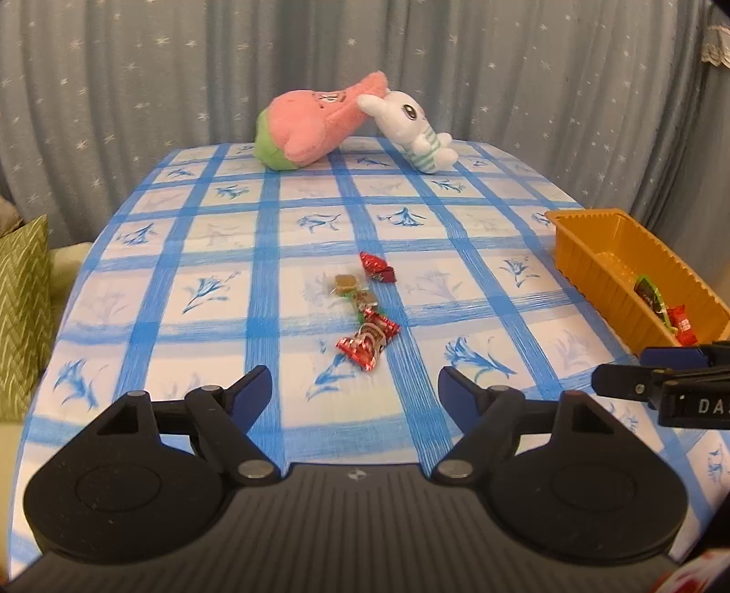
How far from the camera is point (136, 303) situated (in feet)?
0.963

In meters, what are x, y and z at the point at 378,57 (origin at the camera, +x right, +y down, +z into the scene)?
(0.048, -0.488, 0.601)

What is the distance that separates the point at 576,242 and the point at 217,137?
73.0 centimetres

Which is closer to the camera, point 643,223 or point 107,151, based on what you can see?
point 107,151

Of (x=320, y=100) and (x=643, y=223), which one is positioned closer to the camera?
(x=320, y=100)

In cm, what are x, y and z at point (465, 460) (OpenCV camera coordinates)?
(2.3, 3.6, 6.2)

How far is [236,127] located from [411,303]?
616 mm

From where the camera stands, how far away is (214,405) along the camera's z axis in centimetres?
8.3

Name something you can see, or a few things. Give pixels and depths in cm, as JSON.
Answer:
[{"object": "pink plush", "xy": [310, 126], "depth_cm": 46.9}, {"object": "white bunny", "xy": [413, 128], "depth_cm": 49.1}, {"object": "blue-checked tablecloth", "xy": [219, 292], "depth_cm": 31.6}]

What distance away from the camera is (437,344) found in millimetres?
287

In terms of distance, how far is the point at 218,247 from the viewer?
1.209 feet

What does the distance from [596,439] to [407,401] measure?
0.623ft

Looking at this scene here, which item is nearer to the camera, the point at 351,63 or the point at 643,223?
the point at 351,63

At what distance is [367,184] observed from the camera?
1.681ft

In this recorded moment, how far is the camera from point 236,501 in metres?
0.049

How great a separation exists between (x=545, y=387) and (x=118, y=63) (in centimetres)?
93.8

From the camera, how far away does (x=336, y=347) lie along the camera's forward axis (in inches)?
10.92

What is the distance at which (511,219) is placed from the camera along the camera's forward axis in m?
0.462
